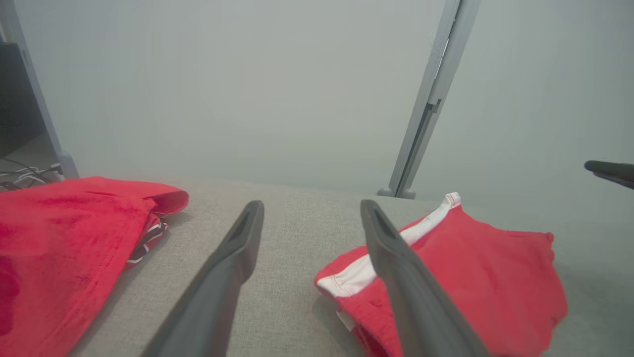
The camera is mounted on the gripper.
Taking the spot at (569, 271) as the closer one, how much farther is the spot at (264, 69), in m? Estimated 0.276 metres.
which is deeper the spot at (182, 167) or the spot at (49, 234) It's the spot at (182, 167).
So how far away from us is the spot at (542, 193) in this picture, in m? About 0.735 metres from the camera.
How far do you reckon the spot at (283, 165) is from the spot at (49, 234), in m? Estimated: 0.535 metres.
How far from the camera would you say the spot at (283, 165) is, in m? 0.693 metres or so.
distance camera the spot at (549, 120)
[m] About 0.630 metres from the camera.
